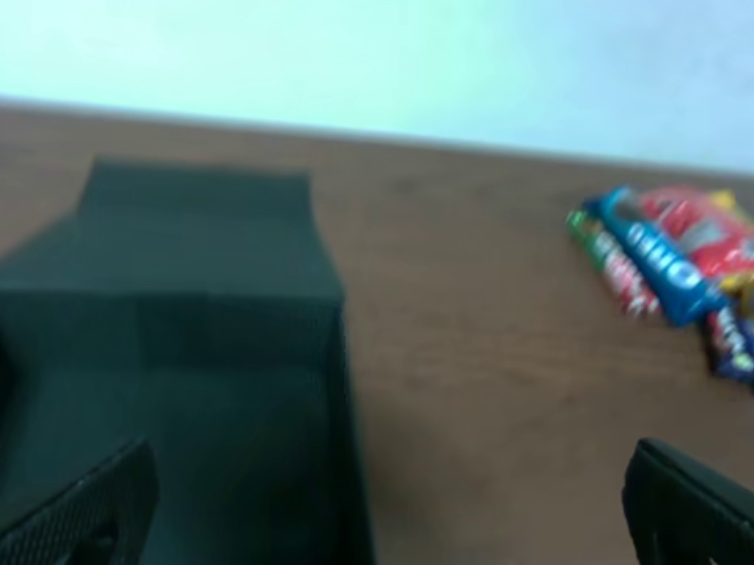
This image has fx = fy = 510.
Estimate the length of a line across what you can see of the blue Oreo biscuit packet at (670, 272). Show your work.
True size ≈ 15.9 cm
Edges: (611, 193), (703, 316)
Apparent size = sqrt((703 - 611)^2 + (316 - 193)^2) = 154 px
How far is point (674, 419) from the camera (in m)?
0.398
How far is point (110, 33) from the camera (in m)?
0.507
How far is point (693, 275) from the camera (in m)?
0.474
